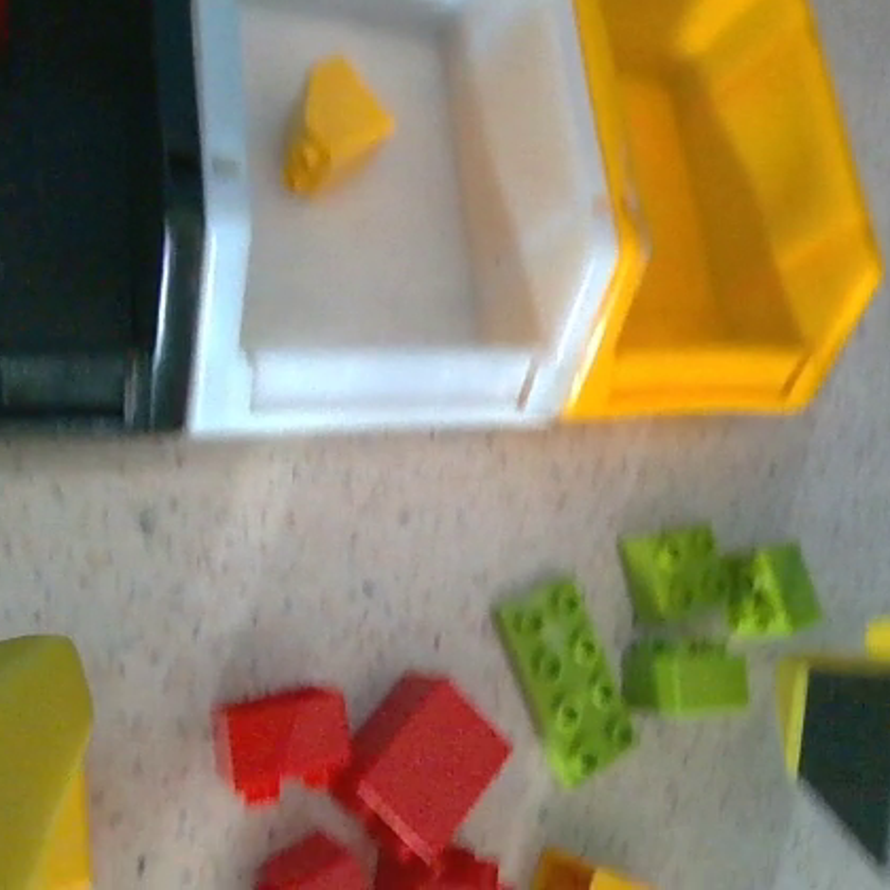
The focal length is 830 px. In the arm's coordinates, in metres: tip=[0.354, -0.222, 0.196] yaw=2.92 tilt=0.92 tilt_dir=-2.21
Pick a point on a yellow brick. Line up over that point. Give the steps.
Yellow brick: at (333, 121)
Where the gripper would land: (211, 677)
Offset right in the picture ≈ 0.012 m
Offset up in the picture ≈ 0.173 m
Picture right, in the arm's axes = (cos(yaw), sin(yaw)) = (cos(2.92), sin(2.92)) = (-0.976, 0.220)
Picture up, in the arm's axes = (-sin(yaw), cos(yaw)) = (-0.220, -0.976)
Move = offset right × picture right + offset up × picture up = 0.012 × (-0.976, 0.220) + 0.173 × (-0.220, -0.976) = (-0.050, -0.166) m
New position = tip + move = (0.354, -0.222) + (-0.050, -0.166) = (0.304, -0.388) m
Length of the move = √((-0.050)² + (-0.166)²) = 0.173 m
Already lined up (within 0.02 m)? 0.173 ≥ 0.02, so no
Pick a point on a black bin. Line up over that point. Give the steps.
Black bin: at (13, 276)
Where the gripper would land: (211, 677)
Offset right in the picture ≈ -0.071 m
Offset up in the picture ≈ 0.112 m
Picture right, in the arm's axes = (cos(yaw), sin(yaw)) = (cos(2.92), sin(2.92)) = (-0.976, 0.220)
Picture up, in the arm's axes = (-sin(yaw), cos(yaw)) = (-0.220, -0.976)
Move = offset right × picture right + offset up × picture up = -0.071 × (-0.976, 0.220) + 0.112 × (-0.220, -0.976) = (0.045, -0.125) m
New position = tip + move = (0.354, -0.222) + (0.045, -0.125) = (0.399, -0.347) m
Length of the move = √(0.045² + (-0.125)²) = 0.133 m
Already lined up (within 0.02 m)? 0.133 ≥ 0.02, so no
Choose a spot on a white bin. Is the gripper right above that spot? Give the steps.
White bin: at (376, 384)
Where the gripper would land: (211, 677)
Offset right in the picture ≈ 0.032 m
Offset up in the picture ≈ 0.083 m
Picture right, in the arm's axes = (cos(yaw), sin(yaw)) = (cos(2.92), sin(2.92)) = (-0.976, 0.220)
Picture up, in the arm's axes = (-sin(yaw), cos(yaw)) = (-0.220, -0.976)
Move = offset right × picture right + offset up × picture up = 0.032 × (-0.976, 0.220) + 0.083 × (-0.220, -0.976) = (-0.049, -0.074) m
New position = tip + move = (0.354, -0.222) + (-0.049, -0.074) = (0.305, -0.296) m
Length of the move = √((-0.049)² + (-0.074)²) = 0.089 m
Lined up (within 0.02 m)? 0.089 ≥ 0.02, so no
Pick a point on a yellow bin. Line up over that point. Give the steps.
Yellow bin: at (713, 149)
Where the gripper would land: (211, 677)
Offset right in the picture ≈ 0.188 m
Offset up in the picture ≈ 0.225 m
Picture right, in the arm's axes = (cos(yaw), sin(yaw)) = (cos(2.92), sin(2.92)) = (-0.976, 0.220)
Picture up, in the arm's axes = (-sin(yaw), cos(yaw)) = (-0.220, -0.976)
Move = offset right × picture right + offset up × picture up = 0.188 × (-0.976, 0.220) + 0.225 × (-0.220, -0.976) = (-0.233, -0.178) m
New position = tip + move = (0.354, -0.222) + (-0.233, -0.178) = (0.121, -0.400) m
Length of the move = √((-0.233)² + (-0.178)²) = 0.293 m
Already lined up (within 0.02 m)? 0.293 ≥ 0.02, so no
